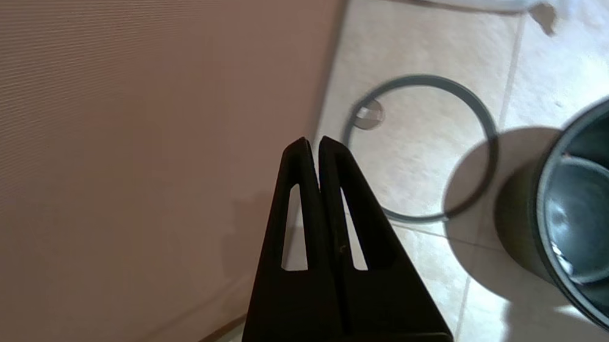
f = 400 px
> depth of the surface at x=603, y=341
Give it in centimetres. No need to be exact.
Roughly 62 cm.
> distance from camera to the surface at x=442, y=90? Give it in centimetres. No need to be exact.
Approximately 73 cm.
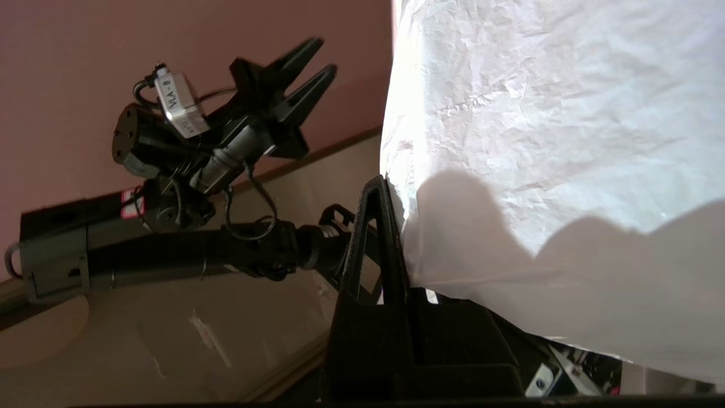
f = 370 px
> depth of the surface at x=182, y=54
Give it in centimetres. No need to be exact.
Roughly 62 cm.
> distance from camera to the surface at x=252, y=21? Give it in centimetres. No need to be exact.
Approximately 66 cm.
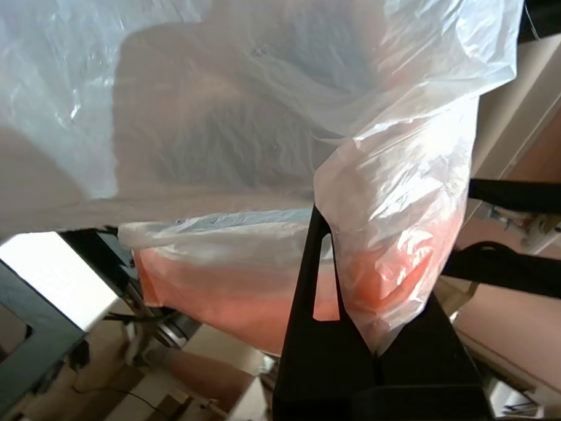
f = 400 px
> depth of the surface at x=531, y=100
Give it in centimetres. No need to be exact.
Roughly 59 cm.
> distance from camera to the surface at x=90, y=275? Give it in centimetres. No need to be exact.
Approximately 46 cm.
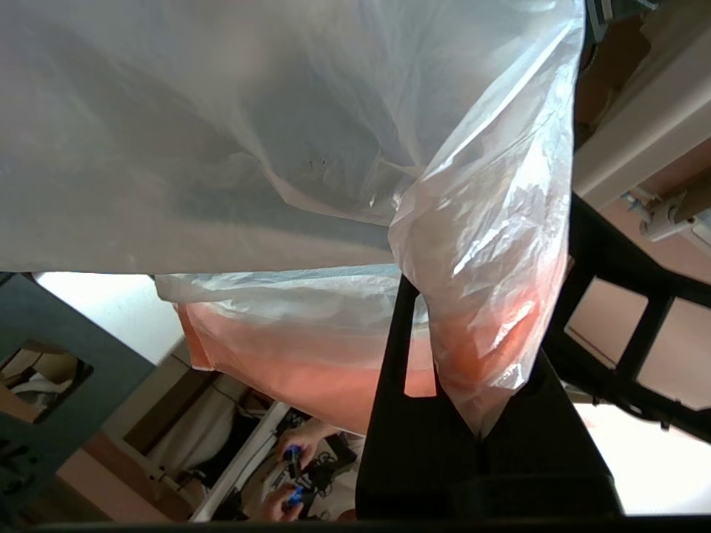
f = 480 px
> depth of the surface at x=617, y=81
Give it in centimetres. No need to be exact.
Roughly 77 cm.
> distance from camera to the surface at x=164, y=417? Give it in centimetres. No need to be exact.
Approximately 132 cm.
